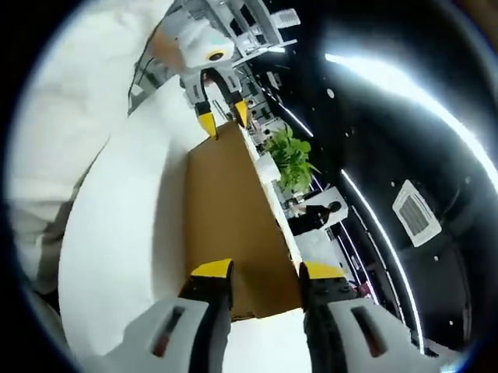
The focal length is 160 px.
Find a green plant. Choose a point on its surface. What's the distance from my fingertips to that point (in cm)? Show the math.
Where the fingertips would meet: pixel (275, 256), depth ≈ 12.8 cm
Green plant: pixel (289, 151), depth ≈ 78.9 cm
Forward = object depth - fingertip depth = 78.9 - 12.8 = 66.1 cm
Right of the fingertips ≈ 12.9 cm
Down from the fingertips ≈ -24.1 cm
Distance = √(forward² + right² + down²) = √(66.1² + 12.9² + (-24.1)²) = 71.5 cm
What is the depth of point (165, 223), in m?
0.17
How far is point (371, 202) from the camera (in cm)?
332.5
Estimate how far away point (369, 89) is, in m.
1.73
